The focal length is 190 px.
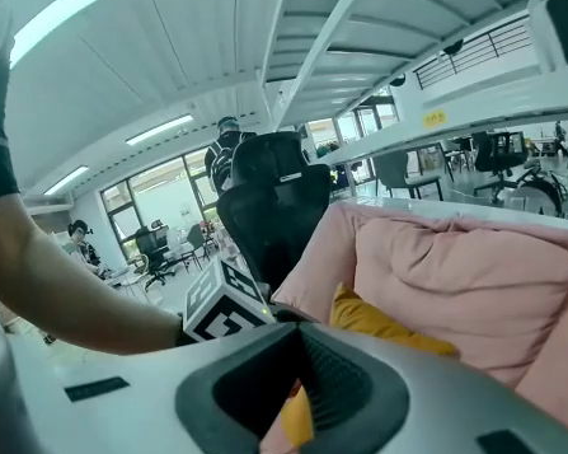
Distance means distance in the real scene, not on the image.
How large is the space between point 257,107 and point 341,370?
14.305 ft

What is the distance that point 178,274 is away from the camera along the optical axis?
3.38 metres

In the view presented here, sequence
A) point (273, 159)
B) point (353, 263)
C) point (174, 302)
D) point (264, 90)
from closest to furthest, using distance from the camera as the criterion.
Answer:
point (353, 263)
point (273, 159)
point (264, 90)
point (174, 302)

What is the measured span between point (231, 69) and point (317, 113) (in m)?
1.82

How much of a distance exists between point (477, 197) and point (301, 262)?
7.291 feet

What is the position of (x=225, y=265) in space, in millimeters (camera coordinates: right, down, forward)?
(-65, 42, 208)

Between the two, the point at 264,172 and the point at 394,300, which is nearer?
the point at 394,300

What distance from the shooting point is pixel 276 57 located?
3.392 feet

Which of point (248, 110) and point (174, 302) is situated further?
point (248, 110)

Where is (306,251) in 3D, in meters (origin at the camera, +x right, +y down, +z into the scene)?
(0.059, 0.063, 0.492)

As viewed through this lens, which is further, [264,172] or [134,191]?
[134,191]

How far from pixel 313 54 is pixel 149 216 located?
4682 mm

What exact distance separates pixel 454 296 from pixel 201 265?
372.7 cm

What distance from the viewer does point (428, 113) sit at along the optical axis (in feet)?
0.98

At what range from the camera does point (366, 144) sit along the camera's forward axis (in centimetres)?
54.2

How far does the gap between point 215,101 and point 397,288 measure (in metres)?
3.65

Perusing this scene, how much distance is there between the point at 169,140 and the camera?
3.65 metres

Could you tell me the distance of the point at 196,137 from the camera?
376.3 centimetres

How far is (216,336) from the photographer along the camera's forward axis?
169 millimetres

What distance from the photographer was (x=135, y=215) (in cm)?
396.2

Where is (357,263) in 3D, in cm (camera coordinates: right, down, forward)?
(16.1, 8.1, 39.7)

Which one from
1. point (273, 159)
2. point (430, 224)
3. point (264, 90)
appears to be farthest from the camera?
point (264, 90)

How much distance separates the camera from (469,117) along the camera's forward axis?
8.84 inches
